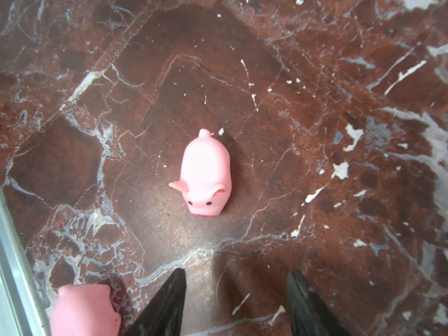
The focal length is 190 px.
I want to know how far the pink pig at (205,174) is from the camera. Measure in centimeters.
about 11 centimetres

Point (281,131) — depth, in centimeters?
about 13 centimetres

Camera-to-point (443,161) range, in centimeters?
about 10 centimetres

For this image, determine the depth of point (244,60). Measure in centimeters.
about 15 centimetres

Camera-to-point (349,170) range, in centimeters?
about 11 centimetres

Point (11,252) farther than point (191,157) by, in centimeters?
about 5 centimetres

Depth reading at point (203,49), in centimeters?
about 16 centimetres

